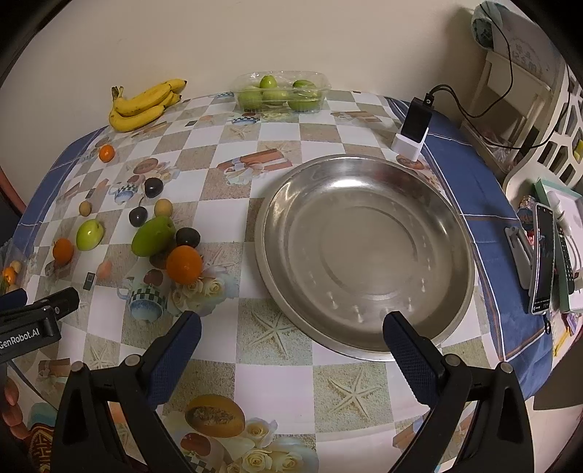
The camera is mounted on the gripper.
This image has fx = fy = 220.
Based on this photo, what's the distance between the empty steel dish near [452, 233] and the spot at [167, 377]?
Around 28.8 cm.
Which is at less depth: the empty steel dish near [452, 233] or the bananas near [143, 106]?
The empty steel dish.
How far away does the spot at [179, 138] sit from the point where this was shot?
Around 33.7 cm.
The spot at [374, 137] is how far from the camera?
Around 33.3 cm.
